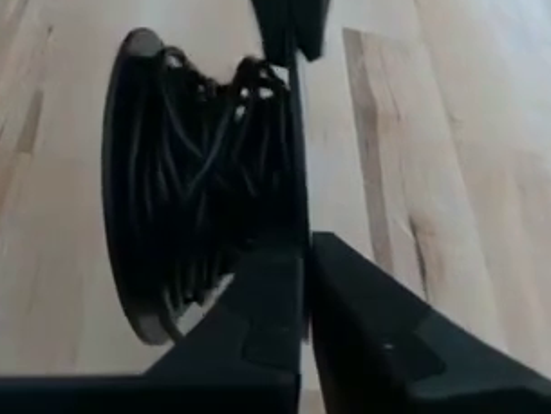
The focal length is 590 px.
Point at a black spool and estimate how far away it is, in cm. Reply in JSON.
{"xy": [205, 197], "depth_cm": 11.6}
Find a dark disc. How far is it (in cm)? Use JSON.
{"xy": [132, 71], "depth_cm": 11.6}
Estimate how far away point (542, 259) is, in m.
0.217
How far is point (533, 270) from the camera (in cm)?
21.3
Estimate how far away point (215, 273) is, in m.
0.117
